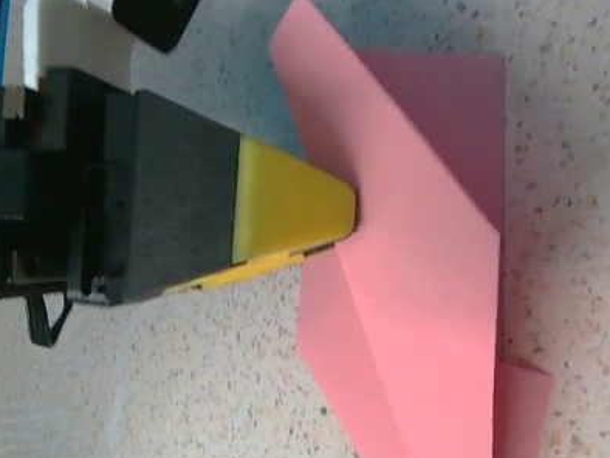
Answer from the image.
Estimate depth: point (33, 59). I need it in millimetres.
184

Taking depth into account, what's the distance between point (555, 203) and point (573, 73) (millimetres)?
39

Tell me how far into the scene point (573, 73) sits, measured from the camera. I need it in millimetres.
183

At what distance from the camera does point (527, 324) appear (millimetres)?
183

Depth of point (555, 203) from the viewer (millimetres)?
181

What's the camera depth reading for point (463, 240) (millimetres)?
162

